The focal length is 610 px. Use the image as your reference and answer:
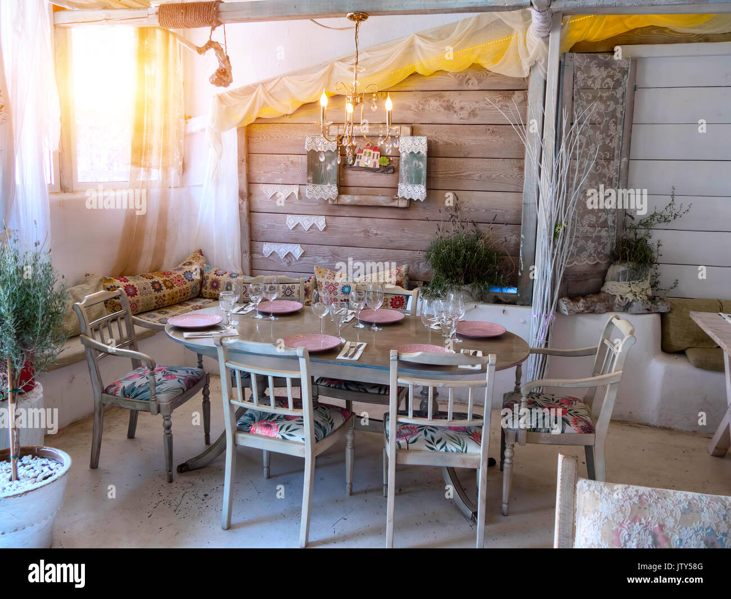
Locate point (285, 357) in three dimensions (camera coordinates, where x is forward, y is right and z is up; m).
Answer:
(2.75, -0.36, -0.26)

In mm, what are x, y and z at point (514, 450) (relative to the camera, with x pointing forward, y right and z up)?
(3459, 840, -851)

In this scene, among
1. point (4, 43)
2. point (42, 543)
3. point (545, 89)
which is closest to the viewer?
point (42, 543)

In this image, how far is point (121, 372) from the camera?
4129mm

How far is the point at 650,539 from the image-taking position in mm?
1353

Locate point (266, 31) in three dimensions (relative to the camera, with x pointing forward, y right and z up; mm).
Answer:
(4738, -763, 2074)

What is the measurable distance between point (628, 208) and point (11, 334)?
3684mm

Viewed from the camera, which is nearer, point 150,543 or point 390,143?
point 150,543

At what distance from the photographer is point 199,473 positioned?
10.6 ft

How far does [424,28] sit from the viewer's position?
4297 millimetres

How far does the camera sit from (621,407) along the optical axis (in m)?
4.00

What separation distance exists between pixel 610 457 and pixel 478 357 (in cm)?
164

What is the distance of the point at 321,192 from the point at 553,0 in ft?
6.84

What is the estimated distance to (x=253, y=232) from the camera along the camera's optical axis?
16.4 ft

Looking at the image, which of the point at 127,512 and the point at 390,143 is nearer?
the point at 127,512

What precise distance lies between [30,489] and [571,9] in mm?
3400

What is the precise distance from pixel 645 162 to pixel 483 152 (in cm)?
107

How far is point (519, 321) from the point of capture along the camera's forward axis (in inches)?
161

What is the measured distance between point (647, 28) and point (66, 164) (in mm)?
3949

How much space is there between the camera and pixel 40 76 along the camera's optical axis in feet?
11.5

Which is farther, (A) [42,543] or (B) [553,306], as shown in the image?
(B) [553,306]

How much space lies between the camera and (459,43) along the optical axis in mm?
3961

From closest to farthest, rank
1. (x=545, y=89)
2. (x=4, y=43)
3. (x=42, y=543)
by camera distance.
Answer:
(x=42, y=543), (x=4, y=43), (x=545, y=89)
